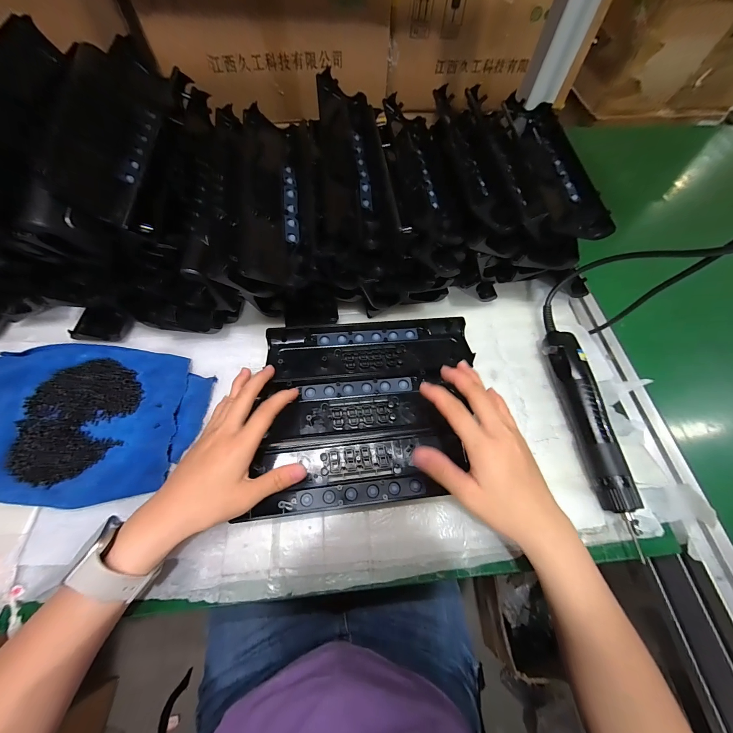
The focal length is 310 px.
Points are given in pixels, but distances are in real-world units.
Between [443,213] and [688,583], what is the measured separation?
47.0cm

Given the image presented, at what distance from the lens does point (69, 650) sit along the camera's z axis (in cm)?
21.8

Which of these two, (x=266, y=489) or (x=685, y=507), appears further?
(x=685, y=507)

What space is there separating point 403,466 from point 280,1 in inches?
38.70

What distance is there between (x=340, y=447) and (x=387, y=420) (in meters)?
0.059

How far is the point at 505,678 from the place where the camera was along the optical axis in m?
0.840

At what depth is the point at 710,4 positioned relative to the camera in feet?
2.514

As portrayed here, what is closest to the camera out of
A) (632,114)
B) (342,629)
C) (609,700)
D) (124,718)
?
(609,700)

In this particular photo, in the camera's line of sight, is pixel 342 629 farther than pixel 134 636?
No

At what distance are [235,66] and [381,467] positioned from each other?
0.979m

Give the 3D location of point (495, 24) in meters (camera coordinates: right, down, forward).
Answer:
(0.312, -0.830, 0.753)

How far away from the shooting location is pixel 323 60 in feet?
2.474

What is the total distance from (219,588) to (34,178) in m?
0.408

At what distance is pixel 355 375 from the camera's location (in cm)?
37.0

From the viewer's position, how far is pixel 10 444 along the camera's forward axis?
318 mm

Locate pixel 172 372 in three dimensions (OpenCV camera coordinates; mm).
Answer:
(-227, 8, 363)

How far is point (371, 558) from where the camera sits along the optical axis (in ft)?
0.962

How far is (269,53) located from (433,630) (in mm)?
1181

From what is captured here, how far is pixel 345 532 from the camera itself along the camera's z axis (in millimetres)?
300

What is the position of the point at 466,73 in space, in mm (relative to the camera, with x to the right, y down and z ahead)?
(269, -784, 829)

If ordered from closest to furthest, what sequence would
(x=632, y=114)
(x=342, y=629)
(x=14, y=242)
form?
1. (x=14, y=242)
2. (x=342, y=629)
3. (x=632, y=114)

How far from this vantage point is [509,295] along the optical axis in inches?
17.17
